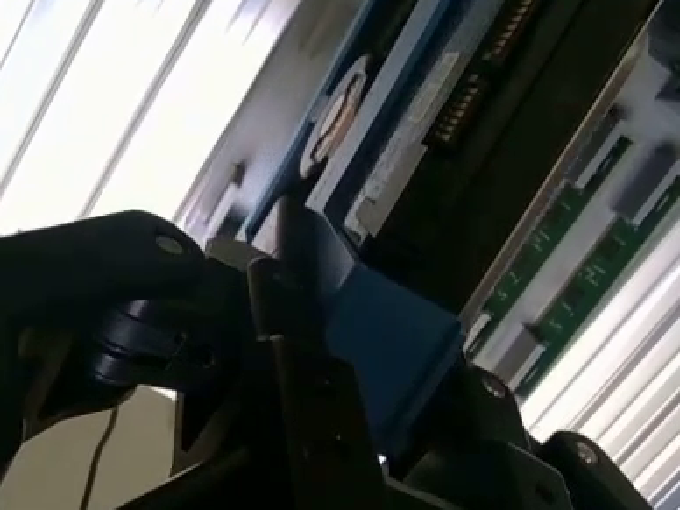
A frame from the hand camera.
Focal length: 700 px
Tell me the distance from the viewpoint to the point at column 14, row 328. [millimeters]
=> 80 mm
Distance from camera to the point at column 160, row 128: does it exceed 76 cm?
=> No
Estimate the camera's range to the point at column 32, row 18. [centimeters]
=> 31.9 cm
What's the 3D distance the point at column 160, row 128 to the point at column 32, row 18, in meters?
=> 0.074 m
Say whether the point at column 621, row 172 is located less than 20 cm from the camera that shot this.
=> No
